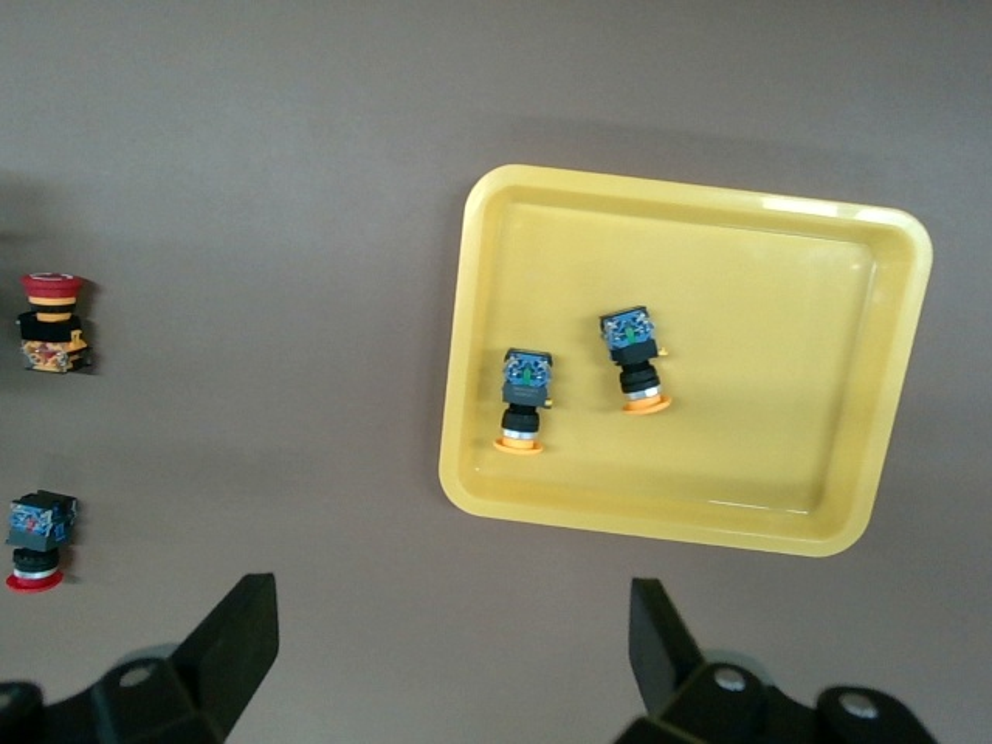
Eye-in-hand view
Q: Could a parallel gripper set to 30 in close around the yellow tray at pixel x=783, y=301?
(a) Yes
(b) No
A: a
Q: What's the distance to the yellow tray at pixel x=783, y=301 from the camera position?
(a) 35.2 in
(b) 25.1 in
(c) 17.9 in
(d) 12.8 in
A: c
